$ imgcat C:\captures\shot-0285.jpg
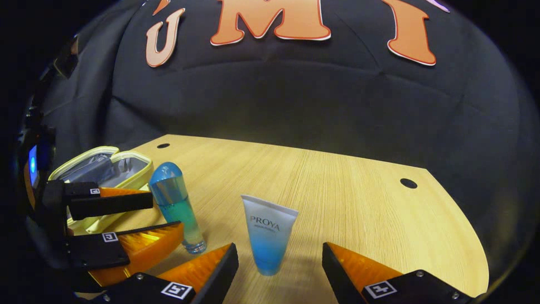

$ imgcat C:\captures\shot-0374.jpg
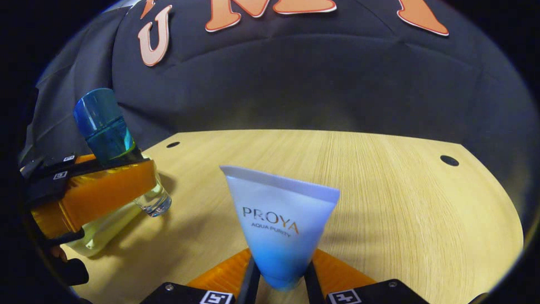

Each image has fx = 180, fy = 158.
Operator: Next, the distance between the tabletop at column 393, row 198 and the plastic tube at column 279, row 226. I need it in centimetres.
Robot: 22.9 centimeters.
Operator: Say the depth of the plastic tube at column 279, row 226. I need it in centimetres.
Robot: 7.8 centimeters.
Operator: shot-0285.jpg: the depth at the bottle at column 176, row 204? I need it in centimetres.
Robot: 16.4 centimeters.
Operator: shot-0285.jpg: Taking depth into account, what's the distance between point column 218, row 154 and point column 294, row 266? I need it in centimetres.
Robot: 42.4 centimeters.
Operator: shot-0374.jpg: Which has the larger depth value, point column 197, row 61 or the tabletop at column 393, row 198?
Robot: Point column 197, row 61.
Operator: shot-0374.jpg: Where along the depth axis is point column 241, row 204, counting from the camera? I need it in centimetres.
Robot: 8.2 centimeters.
